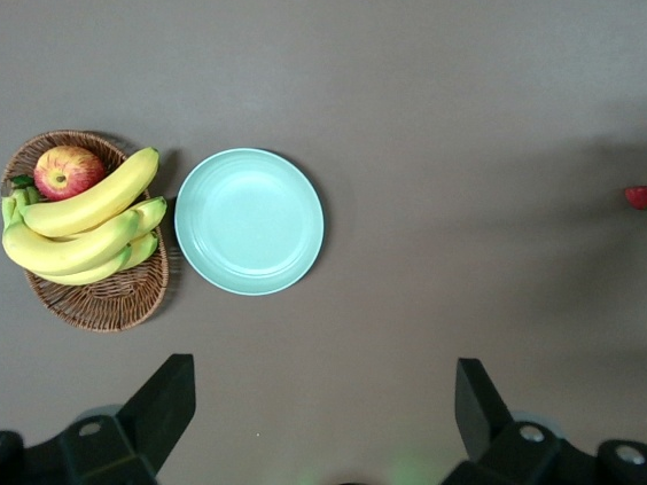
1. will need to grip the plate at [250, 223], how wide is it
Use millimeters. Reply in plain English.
About 198 mm, judging by the image.
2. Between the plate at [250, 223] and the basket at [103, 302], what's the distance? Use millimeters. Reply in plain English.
That's roughly 244 mm.
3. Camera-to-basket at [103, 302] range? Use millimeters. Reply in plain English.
I'd say 628 mm.
